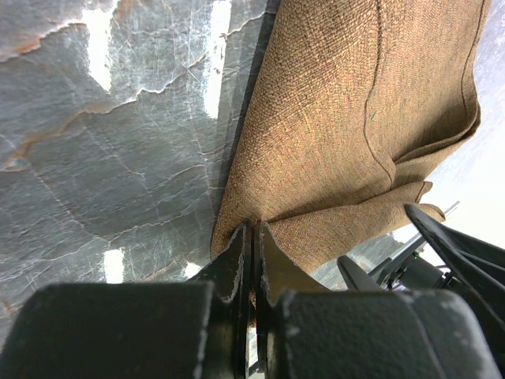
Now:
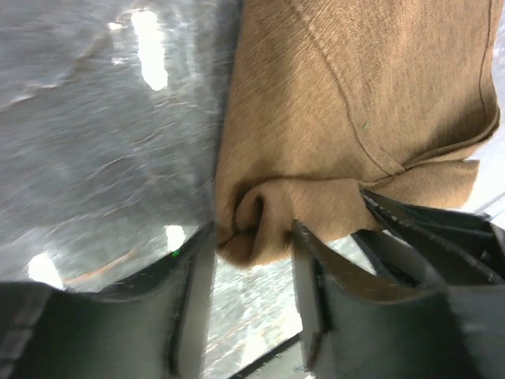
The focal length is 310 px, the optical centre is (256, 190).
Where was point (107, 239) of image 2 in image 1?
[157, 249]
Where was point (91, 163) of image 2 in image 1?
[166, 170]
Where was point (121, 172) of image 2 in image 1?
[187, 181]
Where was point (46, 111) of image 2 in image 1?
[146, 115]
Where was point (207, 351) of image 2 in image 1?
hidden
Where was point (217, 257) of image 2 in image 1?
hidden
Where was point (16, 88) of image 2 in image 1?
[130, 90]
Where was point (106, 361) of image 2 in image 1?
on the gripper
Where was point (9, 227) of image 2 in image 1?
[79, 233]
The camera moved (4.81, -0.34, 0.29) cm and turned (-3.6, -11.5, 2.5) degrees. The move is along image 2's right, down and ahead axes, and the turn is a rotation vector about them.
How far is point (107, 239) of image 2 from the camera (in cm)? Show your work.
Match in image 1: (157, 249)
Lens distortion: small
Corrected for the turn = (157, 249) rotated by (3.6, 11.5, -2.5) degrees = (225, 230)
Disparity in x = 225 - 107 = 118 px
Pixels from centre = 225 - 256 = -31 px
Depth = (focal length * move right - pixels from centre * move ahead) / disparity = (310 * 4.81 - (-31) * 0.29) / 118 = (1491.1 - (-8.99)) / 118 = 1500.09 / 118 = 12.7 cm
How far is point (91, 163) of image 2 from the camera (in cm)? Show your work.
Match in image 1: (166, 170)
Lens distortion: small
Corrected for the turn = (166, 170) rotated by (3.6, 11.5, -2.5) degrees = (229, 154)
Disparity in x = 229 - 91 = 138 px
Pixels from centre = 229 - 256 = -27 px
Depth = (focal length * move right - pixels from centre * move ahead) / disparity = (310 * 4.81 - (-27) * 0.29) / 138 = (1491.1 - (-7.83)) / 138 = 1498.93 / 138 = 10.9 cm
